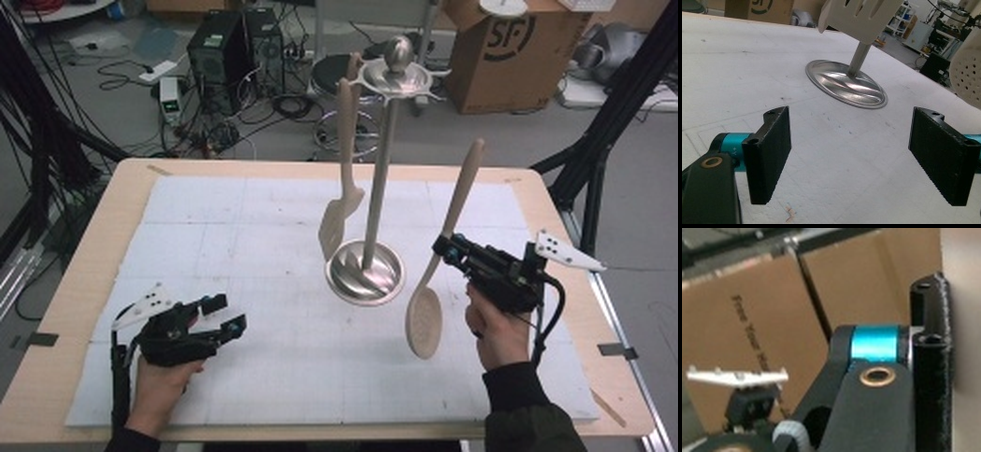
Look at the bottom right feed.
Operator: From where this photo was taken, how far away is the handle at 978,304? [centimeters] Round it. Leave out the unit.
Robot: 9
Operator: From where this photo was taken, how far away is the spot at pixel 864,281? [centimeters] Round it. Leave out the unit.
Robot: 211
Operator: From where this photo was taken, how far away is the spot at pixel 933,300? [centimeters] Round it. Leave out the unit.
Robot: 9
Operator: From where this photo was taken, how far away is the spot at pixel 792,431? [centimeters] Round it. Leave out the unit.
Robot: 7
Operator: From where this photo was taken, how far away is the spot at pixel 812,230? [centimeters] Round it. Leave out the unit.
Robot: 231
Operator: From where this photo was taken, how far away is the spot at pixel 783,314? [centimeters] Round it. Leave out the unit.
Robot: 207
